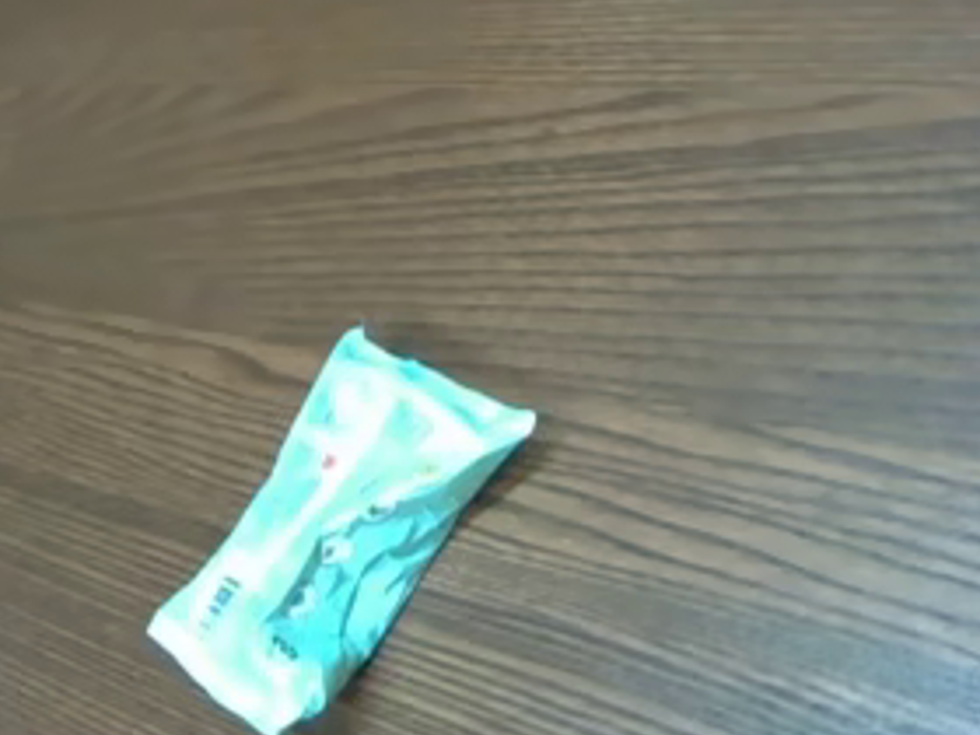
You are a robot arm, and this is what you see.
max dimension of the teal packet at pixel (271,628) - 12.5 centimetres
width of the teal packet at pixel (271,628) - 5.6 centimetres
